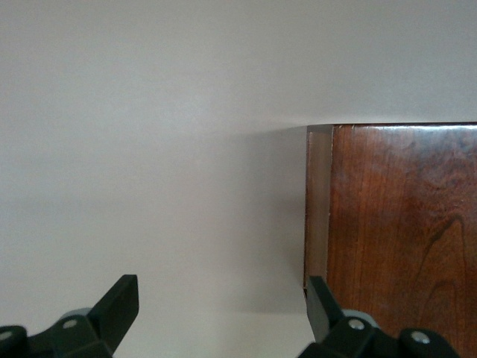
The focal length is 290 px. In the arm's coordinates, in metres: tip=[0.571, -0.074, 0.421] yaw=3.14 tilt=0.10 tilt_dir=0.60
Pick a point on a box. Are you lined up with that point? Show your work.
Box: at (402, 224)
Spot straight below the gripper: (253, 182)
Offset right in the picture ≈ 0.199 m
Offset up in the picture ≈ -0.025 m
Picture right, in the arm's axes = (cos(yaw), sin(yaw)) = (cos(3.14), sin(3.14)) = (-1.000, 0.002)
Picture up, in the arm's axes = (-sin(yaw), cos(yaw)) = (-0.002, -1.000)
Move = offset right × picture right + offset up × picture up = 0.199 × (-1.000, 0.002) + (-0.025) × (-0.002, -1.000) = (-0.199, 0.025) m
New position = tip + move = (0.571, -0.074) + (-0.199, 0.025) = (0.372, -0.049) m
Length of the move = √((-0.199)² + 0.025²) = 0.201 m
Lined up (within 0.02 m)? 0.201 ≥ 0.02, so no
